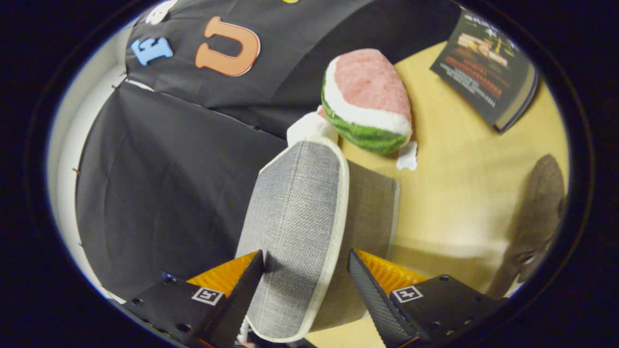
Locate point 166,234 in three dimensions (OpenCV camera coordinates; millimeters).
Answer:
(-827, 400, 700)

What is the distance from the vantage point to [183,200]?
2.580 feet

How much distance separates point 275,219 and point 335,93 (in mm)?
243

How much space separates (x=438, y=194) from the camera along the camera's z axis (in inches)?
7.43

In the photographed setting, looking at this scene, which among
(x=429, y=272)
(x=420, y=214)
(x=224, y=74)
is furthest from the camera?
(x=224, y=74)

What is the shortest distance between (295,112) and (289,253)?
768 mm

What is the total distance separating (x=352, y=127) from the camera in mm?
249

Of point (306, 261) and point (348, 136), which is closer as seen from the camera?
point (306, 261)

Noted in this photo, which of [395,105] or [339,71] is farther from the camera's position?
[339,71]

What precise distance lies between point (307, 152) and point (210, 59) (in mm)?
811

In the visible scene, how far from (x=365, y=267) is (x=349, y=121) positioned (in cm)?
22.1

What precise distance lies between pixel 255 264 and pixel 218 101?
0.967 meters

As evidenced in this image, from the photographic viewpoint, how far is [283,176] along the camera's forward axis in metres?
0.173

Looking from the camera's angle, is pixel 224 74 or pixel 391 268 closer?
pixel 391 268

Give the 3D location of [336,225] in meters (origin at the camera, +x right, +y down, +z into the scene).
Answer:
(0.021, 0.046, 0.130)

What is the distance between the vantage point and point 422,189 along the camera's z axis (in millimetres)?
214

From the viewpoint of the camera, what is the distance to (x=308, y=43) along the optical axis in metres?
0.421

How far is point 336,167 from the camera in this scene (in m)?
0.152

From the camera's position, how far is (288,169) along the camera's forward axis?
168mm

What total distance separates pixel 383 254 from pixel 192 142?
1.027 meters

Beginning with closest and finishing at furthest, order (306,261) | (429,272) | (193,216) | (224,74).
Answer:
(306,261), (429,272), (224,74), (193,216)

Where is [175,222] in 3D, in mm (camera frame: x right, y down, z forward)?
(-765, 311, 744)

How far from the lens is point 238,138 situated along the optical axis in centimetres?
90.9
